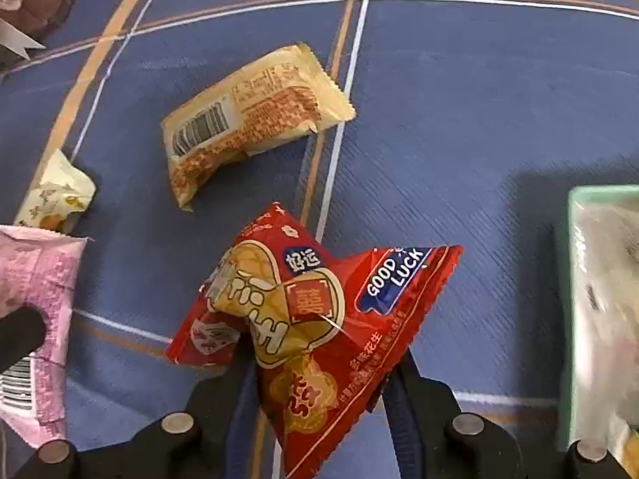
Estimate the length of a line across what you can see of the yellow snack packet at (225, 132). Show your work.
Actual span ~ 9.0 cm
Edges: (167, 165), (329, 74)
Apparent span = sqrt((329 - 167)**2 + (165 - 74)**2) = 186 px
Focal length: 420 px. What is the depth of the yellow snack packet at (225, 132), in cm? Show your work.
Distance = focal length * actual span / apparent span = 420 * 9.0 / 186 = 20.3 cm
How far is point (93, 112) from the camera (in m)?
0.278
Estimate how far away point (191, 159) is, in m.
0.195
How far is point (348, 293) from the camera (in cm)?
10.6
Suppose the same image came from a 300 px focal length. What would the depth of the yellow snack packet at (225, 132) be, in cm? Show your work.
Distance = focal length * actual span / apparent span = 300 * 9.0 / 186 = 14.5 cm
